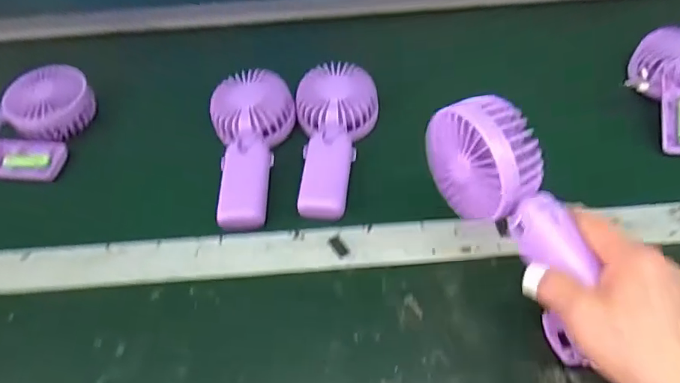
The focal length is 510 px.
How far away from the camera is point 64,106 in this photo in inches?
22.39

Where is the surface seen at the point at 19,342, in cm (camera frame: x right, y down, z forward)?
(-24.9, 11.8, 40.0)

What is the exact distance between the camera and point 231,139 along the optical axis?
52.3 centimetres

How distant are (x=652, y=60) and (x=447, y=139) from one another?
34.5 cm

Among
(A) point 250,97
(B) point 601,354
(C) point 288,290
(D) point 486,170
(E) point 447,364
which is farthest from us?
(A) point 250,97

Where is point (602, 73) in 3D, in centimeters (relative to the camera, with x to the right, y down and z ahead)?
(32.1, -14.4, 62.6)

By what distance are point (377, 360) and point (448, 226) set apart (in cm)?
13.7

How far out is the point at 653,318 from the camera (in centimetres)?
25.8

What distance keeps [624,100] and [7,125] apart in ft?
2.35

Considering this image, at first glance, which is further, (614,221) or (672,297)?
(614,221)

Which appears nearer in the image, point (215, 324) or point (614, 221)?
point (215, 324)

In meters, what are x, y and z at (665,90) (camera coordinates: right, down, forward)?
(0.334, -0.104, 0.525)

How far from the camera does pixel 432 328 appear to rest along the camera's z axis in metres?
0.39

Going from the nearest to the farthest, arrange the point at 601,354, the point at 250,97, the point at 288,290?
the point at 601,354, the point at 288,290, the point at 250,97

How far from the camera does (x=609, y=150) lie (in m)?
0.65

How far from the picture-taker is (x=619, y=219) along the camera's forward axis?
0.45 meters

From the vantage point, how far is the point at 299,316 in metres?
0.40

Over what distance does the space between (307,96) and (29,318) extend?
1.053ft

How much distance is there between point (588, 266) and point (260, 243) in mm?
265

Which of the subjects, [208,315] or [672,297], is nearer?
[672,297]

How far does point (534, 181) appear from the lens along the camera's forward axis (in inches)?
13.58

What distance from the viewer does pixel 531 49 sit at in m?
0.67

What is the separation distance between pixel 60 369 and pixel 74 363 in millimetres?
10
